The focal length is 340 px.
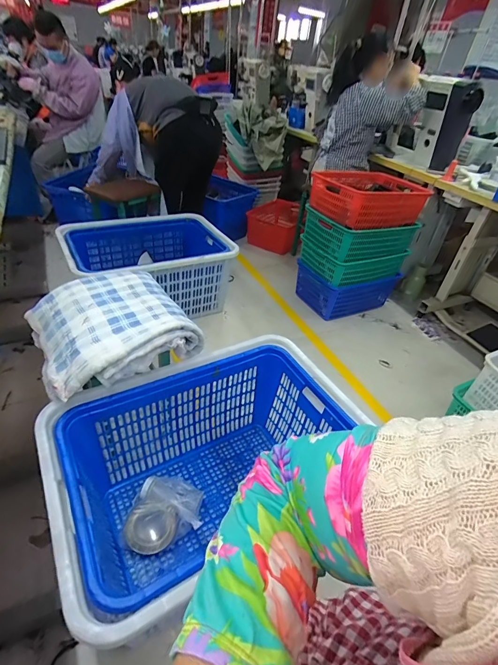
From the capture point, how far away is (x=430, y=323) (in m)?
2.184

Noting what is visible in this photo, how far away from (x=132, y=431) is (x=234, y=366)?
38.5 centimetres

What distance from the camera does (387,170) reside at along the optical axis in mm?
2207

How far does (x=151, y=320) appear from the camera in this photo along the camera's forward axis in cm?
102.2

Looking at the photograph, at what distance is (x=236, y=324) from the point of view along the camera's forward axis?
2036mm

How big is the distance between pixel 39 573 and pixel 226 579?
1.070 m

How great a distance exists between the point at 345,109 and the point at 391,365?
1.437m

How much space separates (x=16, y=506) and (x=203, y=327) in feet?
3.789

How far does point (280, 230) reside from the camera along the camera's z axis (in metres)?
2.643

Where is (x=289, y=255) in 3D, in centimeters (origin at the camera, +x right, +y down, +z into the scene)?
(33.3, -62.9, 282.1)

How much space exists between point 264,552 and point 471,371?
2.021 metres

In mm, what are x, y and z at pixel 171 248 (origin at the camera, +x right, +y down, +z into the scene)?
(-483, -524, 2137)

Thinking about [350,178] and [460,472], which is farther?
[350,178]

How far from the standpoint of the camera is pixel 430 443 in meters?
0.199

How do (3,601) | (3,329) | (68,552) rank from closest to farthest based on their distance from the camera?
(68,552)
(3,601)
(3,329)

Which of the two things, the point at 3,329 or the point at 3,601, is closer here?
the point at 3,601

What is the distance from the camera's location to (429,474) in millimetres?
185

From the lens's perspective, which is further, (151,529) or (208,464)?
(208,464)

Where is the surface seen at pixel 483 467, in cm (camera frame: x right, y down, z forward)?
(11.2, 6.5, 16.5)

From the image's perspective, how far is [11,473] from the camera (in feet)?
3.677

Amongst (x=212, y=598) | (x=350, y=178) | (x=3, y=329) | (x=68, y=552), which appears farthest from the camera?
(x=350, y=178)

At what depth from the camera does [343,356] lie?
180.7 cm

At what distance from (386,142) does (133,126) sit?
5.538 feet
